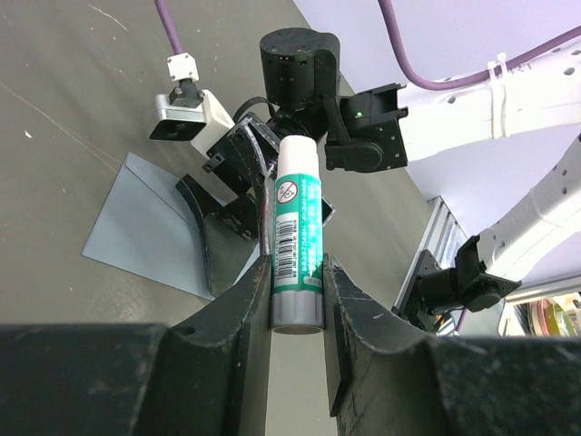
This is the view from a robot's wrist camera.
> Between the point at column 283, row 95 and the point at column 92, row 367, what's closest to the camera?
The point at column 92, row 367.
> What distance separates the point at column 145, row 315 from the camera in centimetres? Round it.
29 cm.
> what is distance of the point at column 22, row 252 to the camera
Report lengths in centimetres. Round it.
25 cm.
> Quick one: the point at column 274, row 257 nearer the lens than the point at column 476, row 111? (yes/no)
Yes.
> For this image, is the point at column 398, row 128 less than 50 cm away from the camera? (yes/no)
Yes.
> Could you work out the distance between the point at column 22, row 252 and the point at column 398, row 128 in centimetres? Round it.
31 cm.
